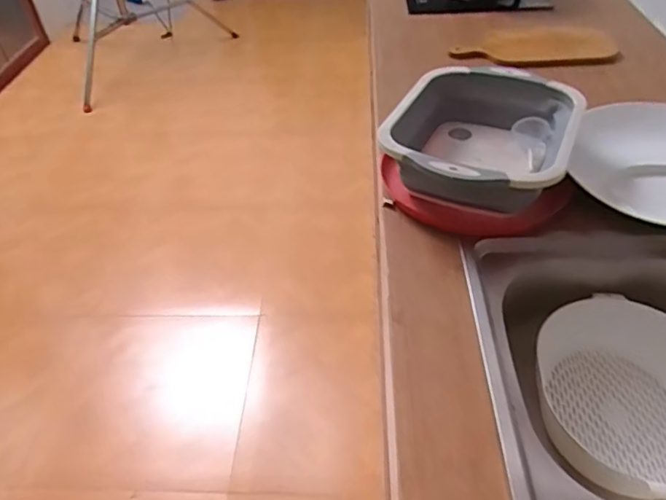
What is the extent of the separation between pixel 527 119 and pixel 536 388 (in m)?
0.460

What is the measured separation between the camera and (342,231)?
6.819ft

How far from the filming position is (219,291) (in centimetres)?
195.2

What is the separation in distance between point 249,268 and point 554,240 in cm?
146.7

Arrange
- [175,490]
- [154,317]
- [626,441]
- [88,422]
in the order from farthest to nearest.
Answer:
1. [154,317]
2. [88,422]
3. [175,490]
4. [626,441]

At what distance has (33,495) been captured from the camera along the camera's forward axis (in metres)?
1.484

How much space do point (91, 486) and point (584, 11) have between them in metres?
1.892

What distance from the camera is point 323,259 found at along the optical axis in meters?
1.998

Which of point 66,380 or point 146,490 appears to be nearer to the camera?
point 146,490

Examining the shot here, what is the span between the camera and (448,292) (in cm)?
75.4

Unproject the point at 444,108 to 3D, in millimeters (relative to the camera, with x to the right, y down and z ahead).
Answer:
(195, -249, 942)

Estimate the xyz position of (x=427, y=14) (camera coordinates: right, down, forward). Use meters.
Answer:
(0.265, -0.661, 1.504)

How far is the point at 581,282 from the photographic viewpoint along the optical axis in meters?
0.821

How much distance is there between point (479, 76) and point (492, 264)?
0.365 metres

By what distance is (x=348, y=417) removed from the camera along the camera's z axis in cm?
153.2

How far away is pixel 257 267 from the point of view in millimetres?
2108

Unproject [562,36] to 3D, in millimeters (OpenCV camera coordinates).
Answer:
(535, -498, 1253)

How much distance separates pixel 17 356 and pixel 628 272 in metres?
1.784

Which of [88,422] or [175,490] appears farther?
[88,422]

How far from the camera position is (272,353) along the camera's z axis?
1.718 m

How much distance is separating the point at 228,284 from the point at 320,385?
64.4 cm

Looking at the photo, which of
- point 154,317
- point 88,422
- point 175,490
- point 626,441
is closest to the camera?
point 626,441

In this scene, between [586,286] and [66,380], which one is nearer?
[586,286]
